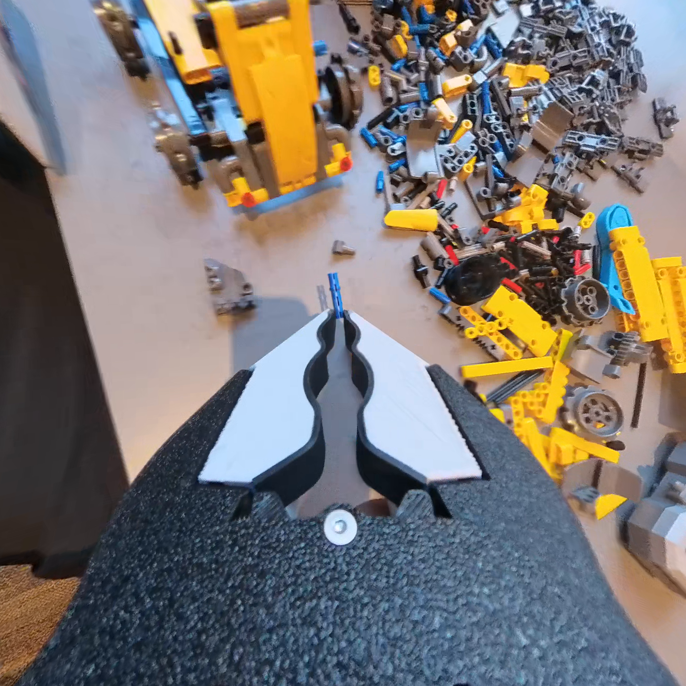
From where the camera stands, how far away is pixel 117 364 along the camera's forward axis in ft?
0.56

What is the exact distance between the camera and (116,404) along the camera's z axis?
16.9 centimetres

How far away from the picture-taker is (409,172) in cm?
20.2

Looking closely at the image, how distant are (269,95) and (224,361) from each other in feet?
0.46

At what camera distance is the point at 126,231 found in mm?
180

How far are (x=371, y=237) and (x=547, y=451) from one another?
19.6 centimetres

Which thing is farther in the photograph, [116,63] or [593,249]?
[593,249]

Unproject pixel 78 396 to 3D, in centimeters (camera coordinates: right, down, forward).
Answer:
(-21.4, 4.3, 23.3)

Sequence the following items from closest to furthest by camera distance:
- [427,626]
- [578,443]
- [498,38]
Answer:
[427,626], [578,443], [498,38]

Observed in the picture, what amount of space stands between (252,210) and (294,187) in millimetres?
37

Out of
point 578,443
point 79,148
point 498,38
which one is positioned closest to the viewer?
point 79,148

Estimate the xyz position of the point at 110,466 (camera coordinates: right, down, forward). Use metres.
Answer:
(-0.187, 0.100, 0.231)

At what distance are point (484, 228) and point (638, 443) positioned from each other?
20.4 cm

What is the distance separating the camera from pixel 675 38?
0.904 feet

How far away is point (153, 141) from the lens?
0.618 feet

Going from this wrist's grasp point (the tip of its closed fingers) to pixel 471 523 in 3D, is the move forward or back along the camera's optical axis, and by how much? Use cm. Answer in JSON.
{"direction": "back", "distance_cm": 9.7}

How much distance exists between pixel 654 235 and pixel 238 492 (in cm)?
36.5

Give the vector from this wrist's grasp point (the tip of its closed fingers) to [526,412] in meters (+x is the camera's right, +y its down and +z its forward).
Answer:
(0.133, 0.064, 0.054)

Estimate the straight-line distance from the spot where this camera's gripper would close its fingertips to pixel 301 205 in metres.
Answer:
0.10

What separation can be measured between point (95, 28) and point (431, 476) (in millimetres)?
325

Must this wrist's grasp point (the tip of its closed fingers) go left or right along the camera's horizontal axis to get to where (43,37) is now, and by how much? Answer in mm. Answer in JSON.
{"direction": "left", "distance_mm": 191}

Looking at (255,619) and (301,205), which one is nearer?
(255,619)

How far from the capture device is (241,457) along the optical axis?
6.8cm

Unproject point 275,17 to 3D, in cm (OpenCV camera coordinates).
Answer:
(-2.8, -13.6, 12.0)

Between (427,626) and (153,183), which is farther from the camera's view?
(153,183)

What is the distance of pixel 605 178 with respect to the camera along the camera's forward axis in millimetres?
244

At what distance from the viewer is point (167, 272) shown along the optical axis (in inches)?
7.15
